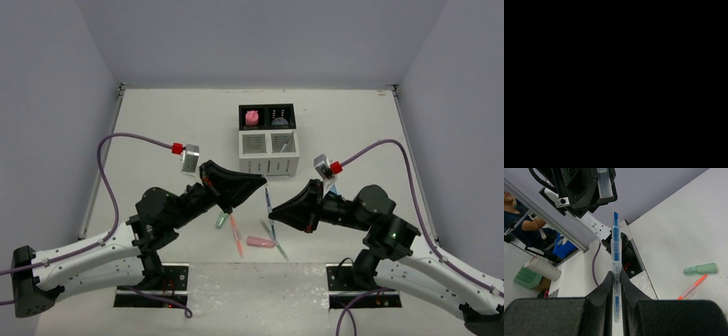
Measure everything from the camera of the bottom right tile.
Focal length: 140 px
In terms of distance to the camera, between the spot at pixel (517, 278) and the blue pen at (615, 248) the larger belongs to the spot at pixel (517, 278).
Looking at the spot at pixel (513, 257) and the spot at pixel (666, 208), the camera sits closer to the spot at pixel (666, 208).
Seen from the camera, the spot at pixel (712, 239) lies at a depth of 427 mm.
Of the spot at pixel (542, 316) and the spot at pixel (509, 280), the one in front from the camera's view is the spot at pixel (542, 316).
Between the spot at pixel (517, 278) and the blue pen at (615, 248), the distance is 2669 mm.
